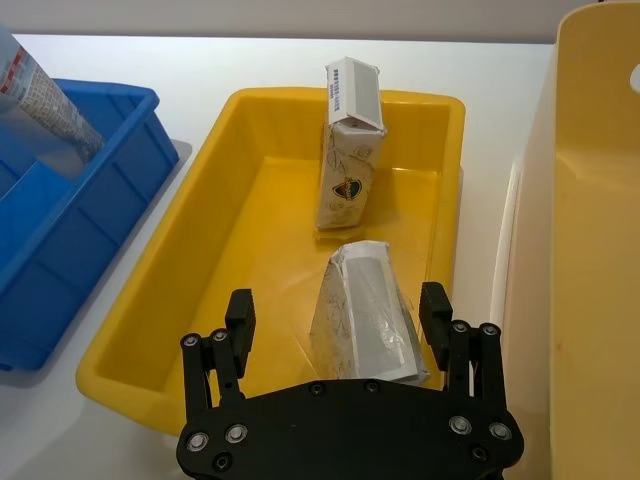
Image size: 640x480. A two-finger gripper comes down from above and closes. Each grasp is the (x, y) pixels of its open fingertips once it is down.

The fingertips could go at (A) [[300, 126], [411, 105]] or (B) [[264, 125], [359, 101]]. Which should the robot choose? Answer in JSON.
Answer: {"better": "A", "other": "finger_hits_object"}

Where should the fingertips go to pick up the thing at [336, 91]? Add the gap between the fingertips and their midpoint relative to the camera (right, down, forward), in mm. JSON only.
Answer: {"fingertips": [[315, 131], [398, 119]], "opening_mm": 54, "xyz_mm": [23, -74, 255]}

